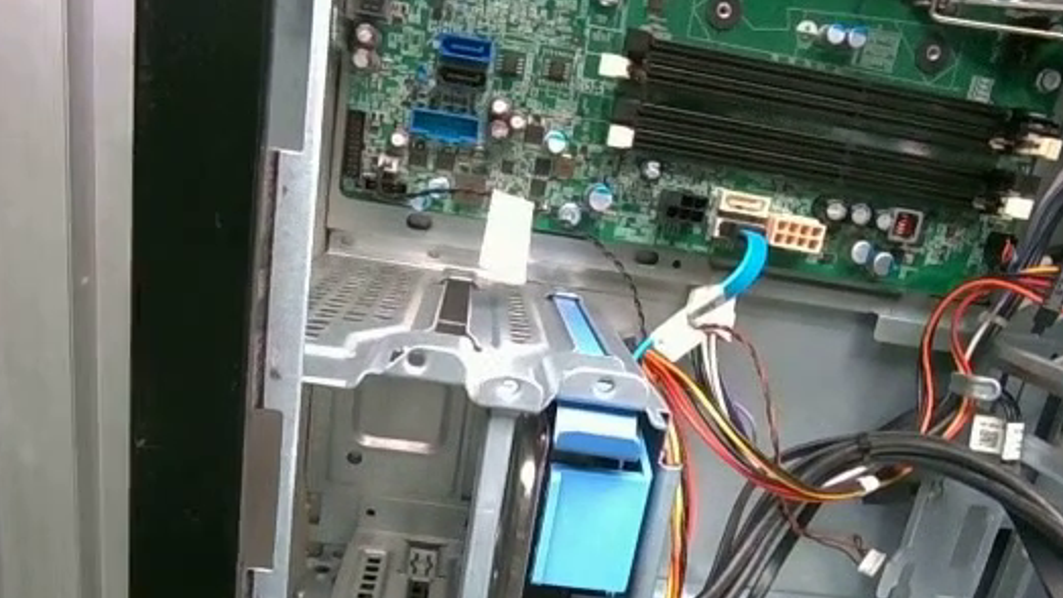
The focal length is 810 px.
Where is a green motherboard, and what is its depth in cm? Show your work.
Pixel: (765, 5)
Endpoints: (351, 34), (1050, 111)
Apparent size = sqrt((1050 - 351)^2 + (111 - 34)^2) = 703 px
Real size ≈ 24.3 cm
Distance from the camera = focal length * real size / apparent size = 810 * 24.3 / 703 = 28.0 cm
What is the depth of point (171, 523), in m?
0.141
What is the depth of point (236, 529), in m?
0.144
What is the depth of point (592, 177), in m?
0.280
